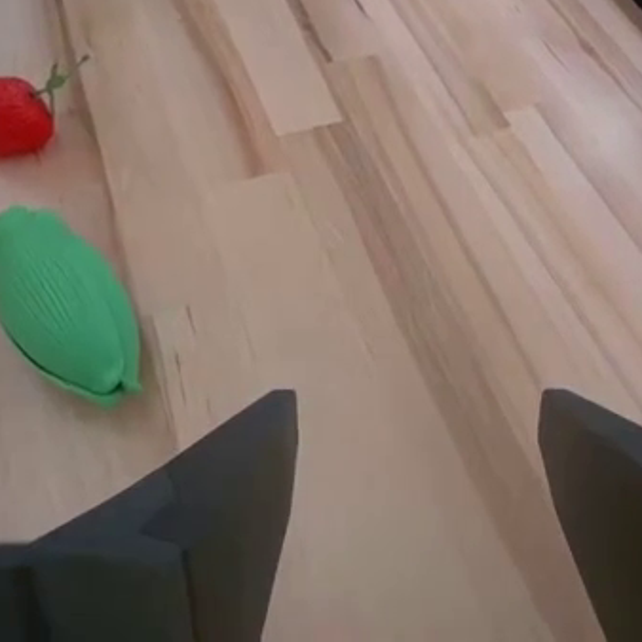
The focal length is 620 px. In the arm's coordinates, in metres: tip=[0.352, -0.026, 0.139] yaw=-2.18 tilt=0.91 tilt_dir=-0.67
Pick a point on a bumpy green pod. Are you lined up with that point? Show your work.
Bumpy green pod: pixel (59, 297)
Going straight down, the gripper lands at: (365, 557)
Error right in the picture ≈ -0.123 m
Error up in the picture ≈ 0.086 m
Picture right, in the arm's axes = (cos(yaw), sin(yaw)) = (cos(-2.18), sin(-2.18)) = (-0.572, -0.820)
Picture up, in the arm's axes = (-sin(yaw), cos(yaw)) = (0.820, -0.572)
Move = error right · picture right + error up · picture up = -0.123 · (-0.572, -0.820) + 0.086 · (0.820, -0.572) = (0.141, 0.052) m
Goal = tip + move = (0.352, -0.026) + (0.141, 0.052) = (0.493, 0.026) m
Length of the move = √(0.141² + 0.052²) = 0.150 m
Lined up (within 0.02 m)? 0.150 ≥ 0.02, so no
